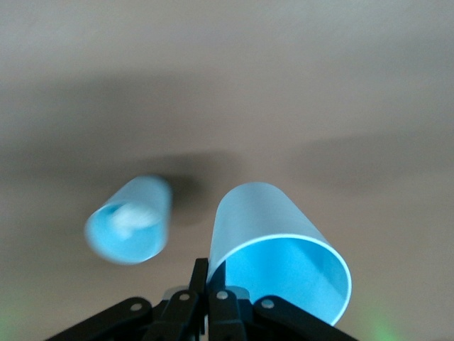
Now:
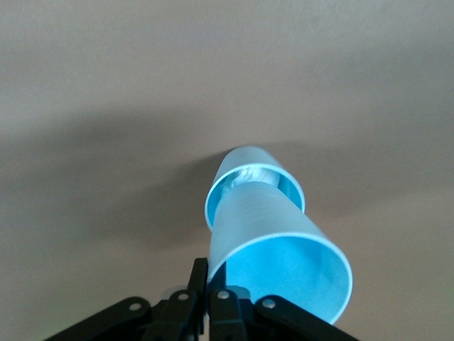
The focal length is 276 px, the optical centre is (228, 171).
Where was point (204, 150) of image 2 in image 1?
[111, 171]
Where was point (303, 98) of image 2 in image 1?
[189, 140]
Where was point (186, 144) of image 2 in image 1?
[96, 166]
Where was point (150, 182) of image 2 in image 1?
[68, 192]
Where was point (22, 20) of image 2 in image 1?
out of view
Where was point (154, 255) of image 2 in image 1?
[73, 248]
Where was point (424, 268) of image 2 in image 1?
hidden
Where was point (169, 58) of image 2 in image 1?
[79, 100]
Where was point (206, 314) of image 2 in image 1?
on the gripper
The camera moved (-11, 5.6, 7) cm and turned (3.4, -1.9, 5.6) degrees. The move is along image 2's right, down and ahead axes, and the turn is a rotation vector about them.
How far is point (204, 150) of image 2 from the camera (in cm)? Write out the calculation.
Match in image 1: (111, 171)
Lens distortion: small
With the camera's turn undone = (111, 171) rotated by (-3.4, 1.9, -5.6) degrees = (123, 198)
Parallax in x = 123 - 204 = -81 px
Pixels from centre = 123 - 228 = -105 px
Depth = (focal length * move right - pixels from centre * move ahead) / parallax = (276 * (-11) - (-105) * 7) / (-81) = (-3036 - (-735)) / (-81) = -2301 / (-81) = 28.4 cm
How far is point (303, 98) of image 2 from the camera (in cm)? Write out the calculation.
Match in image 1: (189, 140)
Lens distortion: small
With the camera's turn undone = (189, 140) rotated by (-3.4, 1.9, -5.6) degrees = (196, 160)
Parallax in x = 196 - 303 = -107 px
Pixels from centre = 196 - 228 = -32 px
Depth = (focal length * move right - pixels from centre * move ahead) / parallax = (276 * (-11) - (-32) * 7) / (-107) = (-3036 - (-224)) / (-107) = -2812 / (-107) = 26.3 cm
